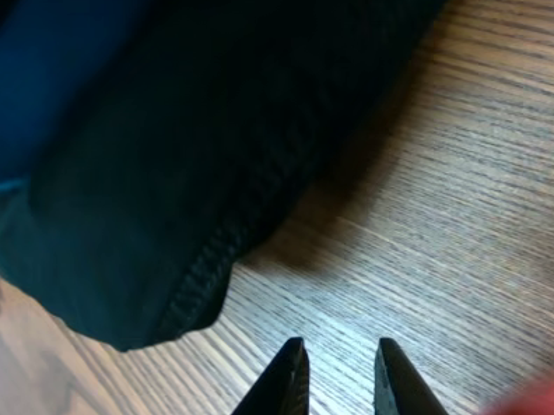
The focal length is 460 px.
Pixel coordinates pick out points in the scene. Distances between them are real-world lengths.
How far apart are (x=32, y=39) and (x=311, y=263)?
10.9cm

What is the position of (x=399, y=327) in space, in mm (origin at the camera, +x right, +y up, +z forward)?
(39, -38, 142)

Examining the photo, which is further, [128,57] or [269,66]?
[128,57]

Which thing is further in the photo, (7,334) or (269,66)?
(7,334)

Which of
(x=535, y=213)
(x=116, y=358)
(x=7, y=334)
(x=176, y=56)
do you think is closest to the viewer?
(x=535, y=213)

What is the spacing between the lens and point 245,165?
0.417 ft

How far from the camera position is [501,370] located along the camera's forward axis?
11.9 cm

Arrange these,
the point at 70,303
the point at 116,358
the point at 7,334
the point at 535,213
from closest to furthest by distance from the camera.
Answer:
the point at 535,213
the point at 70,303
the point at 116,358
the point at 7,334

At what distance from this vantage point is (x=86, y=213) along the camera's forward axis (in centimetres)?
15.3

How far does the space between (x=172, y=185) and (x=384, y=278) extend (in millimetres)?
71

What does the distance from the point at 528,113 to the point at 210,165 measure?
0.088 meters

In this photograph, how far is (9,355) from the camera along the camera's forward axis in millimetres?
364

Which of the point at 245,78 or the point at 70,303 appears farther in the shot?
the point at 70,303

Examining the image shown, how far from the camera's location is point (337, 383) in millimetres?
158

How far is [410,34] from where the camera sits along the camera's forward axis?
0.126 m

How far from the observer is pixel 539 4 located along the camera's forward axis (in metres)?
0.111

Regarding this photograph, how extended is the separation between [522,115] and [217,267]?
9.6 cm

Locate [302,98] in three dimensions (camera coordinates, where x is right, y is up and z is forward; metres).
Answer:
(0.007, 0.030, 0.124)

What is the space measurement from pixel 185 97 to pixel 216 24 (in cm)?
2.2

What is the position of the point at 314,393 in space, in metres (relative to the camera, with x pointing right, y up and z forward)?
(0.014, -0.068, 0.166)

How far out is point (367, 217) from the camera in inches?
5.89

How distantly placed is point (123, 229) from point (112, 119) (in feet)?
0.112

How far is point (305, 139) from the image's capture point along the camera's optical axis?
0.416 ft
